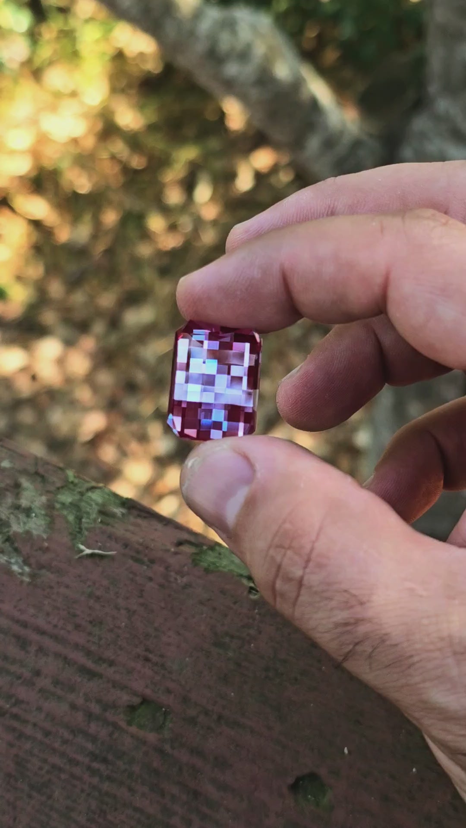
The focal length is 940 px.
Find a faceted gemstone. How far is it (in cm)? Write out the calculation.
Location: (214, 382)
Opposite edges: (207, 439), (219, 325)
Apparent size = sqrt((219 - 207)**2 + (439 - 325)**2) = 115 px
Real size ~ 2.1 cm
Depth = focal length * real size / apparent size = 940 * 2.1 / 115 = 17.2 cm
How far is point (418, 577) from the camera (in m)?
0.139
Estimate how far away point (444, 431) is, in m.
0.202
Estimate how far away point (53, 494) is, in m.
0.168
